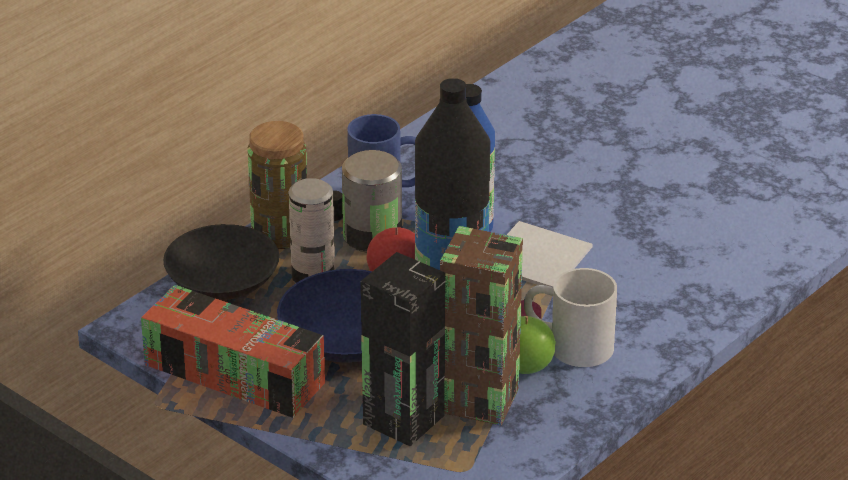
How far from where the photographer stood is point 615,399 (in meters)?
3.00

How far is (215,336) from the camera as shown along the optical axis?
297.7cm

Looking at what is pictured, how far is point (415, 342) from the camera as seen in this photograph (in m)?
2.85

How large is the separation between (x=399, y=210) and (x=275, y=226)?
0.15 meters

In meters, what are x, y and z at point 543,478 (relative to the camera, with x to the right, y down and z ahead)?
(0.133, 0.266, 2.888)

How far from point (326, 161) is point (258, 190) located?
2.206ft

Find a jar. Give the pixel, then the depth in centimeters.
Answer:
(274, 177), 316.6 centimeters

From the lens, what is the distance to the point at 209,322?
3.00m

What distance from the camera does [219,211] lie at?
3.70 metres

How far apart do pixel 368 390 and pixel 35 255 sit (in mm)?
696

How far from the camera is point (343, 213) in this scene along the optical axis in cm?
322.4

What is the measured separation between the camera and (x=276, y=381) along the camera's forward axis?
2.95m

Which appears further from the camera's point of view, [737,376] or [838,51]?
[737,376]

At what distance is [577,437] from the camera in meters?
2.94

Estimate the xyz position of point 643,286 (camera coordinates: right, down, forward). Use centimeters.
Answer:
(26.9, 5.7, 317.5)

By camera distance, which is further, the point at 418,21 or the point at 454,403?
the point at 418,21

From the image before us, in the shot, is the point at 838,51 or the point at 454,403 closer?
the point at 454,403

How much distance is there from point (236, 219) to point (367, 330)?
2.953 ft
